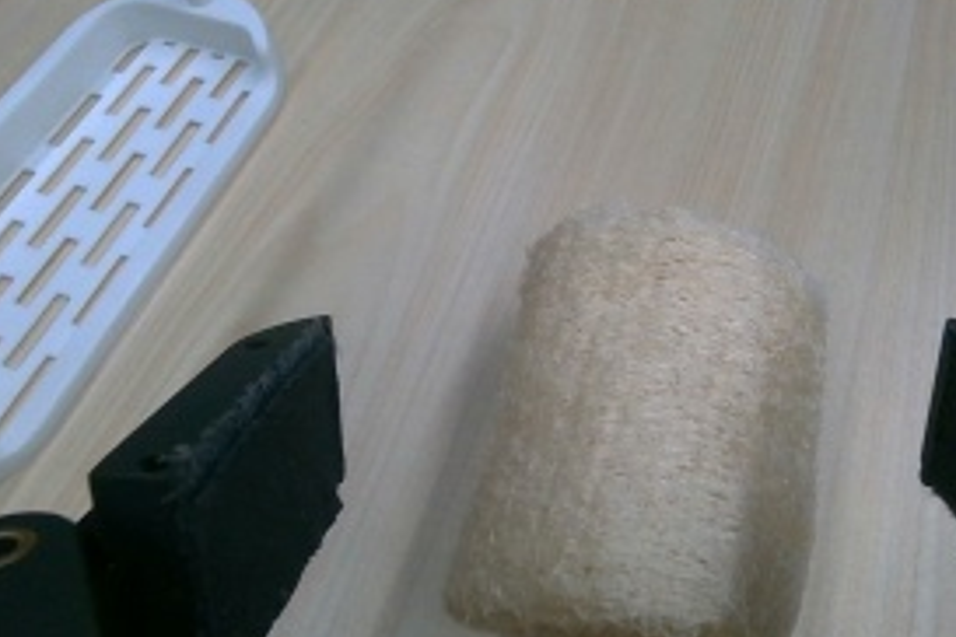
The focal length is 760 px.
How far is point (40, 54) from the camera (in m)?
0.245
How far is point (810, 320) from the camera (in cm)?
14.3
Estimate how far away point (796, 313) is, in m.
0.139
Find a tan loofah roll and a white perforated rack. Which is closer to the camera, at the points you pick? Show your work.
Tan loofah roll: pixel (642, 432), depth ≈ 12.2 cm
White perforated rack: pixel (19, 260), depth ≈ 20.5 cm
Depths: 12.2 < 20.5
Answer: tan loofah roll
